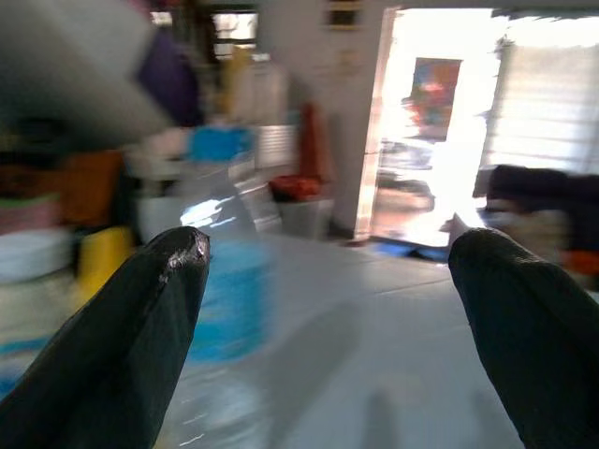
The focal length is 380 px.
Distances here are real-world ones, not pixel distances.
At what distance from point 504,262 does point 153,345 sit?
6.9cm

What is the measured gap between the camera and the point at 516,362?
2.84 inches

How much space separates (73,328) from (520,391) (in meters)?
0.080

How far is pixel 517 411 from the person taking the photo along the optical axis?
0.073 m

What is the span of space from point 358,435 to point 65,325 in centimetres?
27.7

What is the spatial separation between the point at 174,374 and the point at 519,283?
0.233 feet

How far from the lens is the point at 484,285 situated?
0.269 feet

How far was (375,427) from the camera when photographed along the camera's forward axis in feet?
0.958

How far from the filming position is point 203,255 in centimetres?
8.9

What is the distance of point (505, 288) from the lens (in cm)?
7.5

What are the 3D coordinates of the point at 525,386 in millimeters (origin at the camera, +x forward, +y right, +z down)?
(70, 42, 31)

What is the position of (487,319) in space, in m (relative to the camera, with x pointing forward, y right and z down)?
(0.081, 0.040, 0.021)

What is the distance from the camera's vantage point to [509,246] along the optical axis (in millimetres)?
84

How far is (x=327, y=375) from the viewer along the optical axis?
1.133 ft

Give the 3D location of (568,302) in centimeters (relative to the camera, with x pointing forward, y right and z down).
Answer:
(6.4, 4.6, 1.4)

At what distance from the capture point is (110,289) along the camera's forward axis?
65 mm

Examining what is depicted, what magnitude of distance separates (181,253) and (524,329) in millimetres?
68
